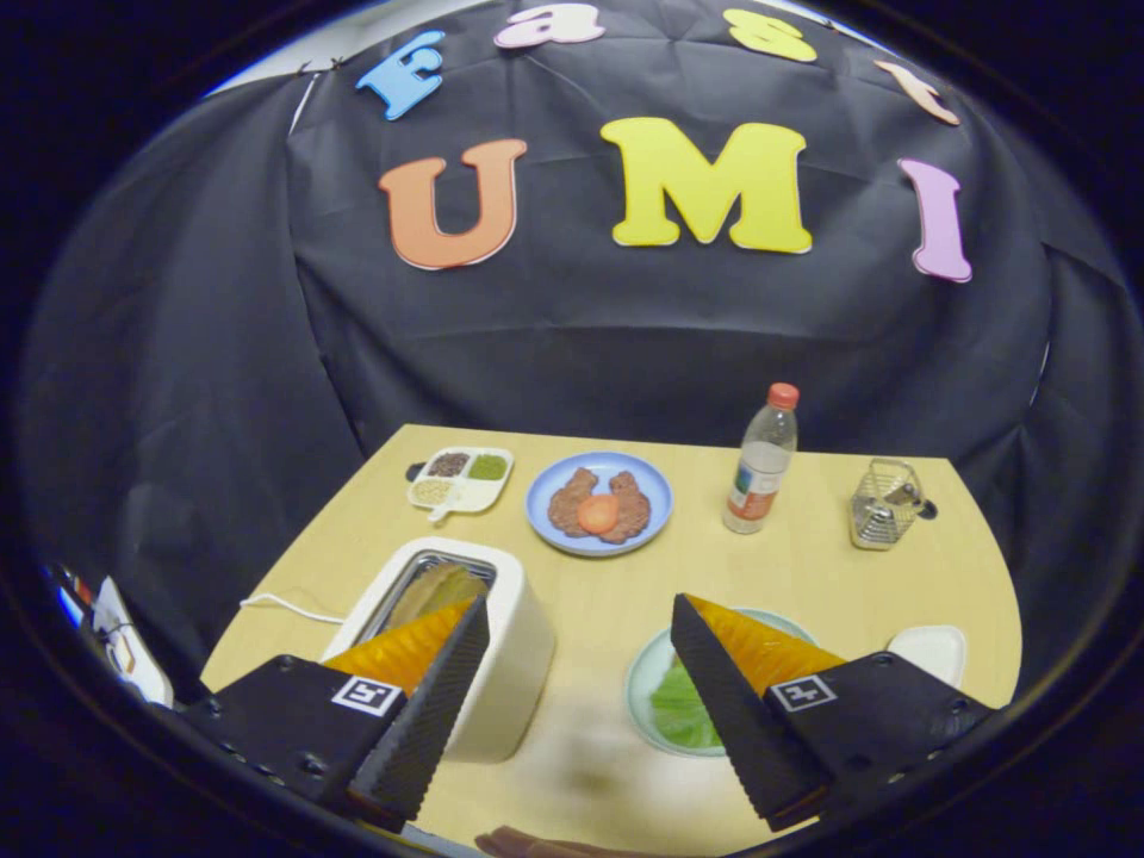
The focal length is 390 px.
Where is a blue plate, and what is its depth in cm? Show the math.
Location: (605, 462)
Edges: (526, 504), (671, 504)
Apparent span = 671 − 526 = 145 px
Actual span ≈ 20.6 cm
Distance from the camera = focal length × actual span ÷ apparent span = 390 × 20.6 ÷ 145 = 55.4 cm
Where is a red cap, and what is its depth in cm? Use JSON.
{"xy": [781, 391], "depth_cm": 36.2}
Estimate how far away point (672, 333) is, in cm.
67.2
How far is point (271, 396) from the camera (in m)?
0.637
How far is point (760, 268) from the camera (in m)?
0.562
